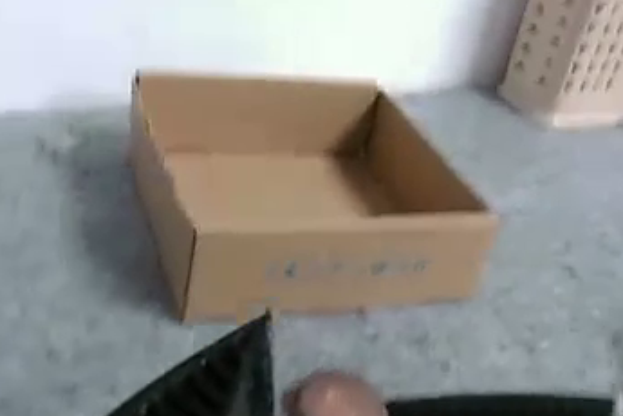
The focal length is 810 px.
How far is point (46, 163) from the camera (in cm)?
44.4
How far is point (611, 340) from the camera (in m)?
0.410
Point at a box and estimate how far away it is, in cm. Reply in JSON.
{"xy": [297, 196], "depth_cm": 46.5}
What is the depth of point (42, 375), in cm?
31.3
